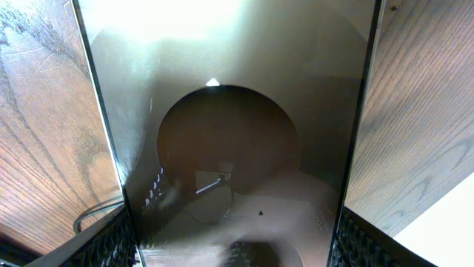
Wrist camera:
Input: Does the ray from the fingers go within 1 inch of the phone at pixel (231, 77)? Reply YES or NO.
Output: NO.
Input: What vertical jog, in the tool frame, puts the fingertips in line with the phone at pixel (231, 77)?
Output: 55 mm up.
